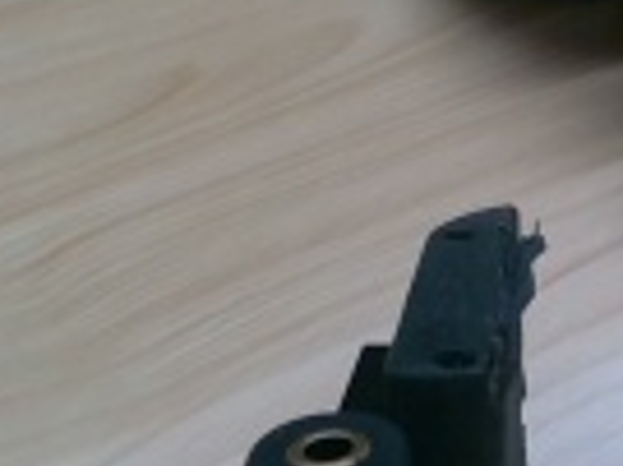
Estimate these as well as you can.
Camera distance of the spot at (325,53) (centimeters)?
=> roughly 25.7 cm
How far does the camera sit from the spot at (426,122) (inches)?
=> roughly 9.3 in
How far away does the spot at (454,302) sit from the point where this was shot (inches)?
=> roughly 3.4 in
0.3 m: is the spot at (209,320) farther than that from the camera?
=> no
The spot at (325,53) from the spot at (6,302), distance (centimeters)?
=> roughly 9.6 cm
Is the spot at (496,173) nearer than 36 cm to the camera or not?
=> yes
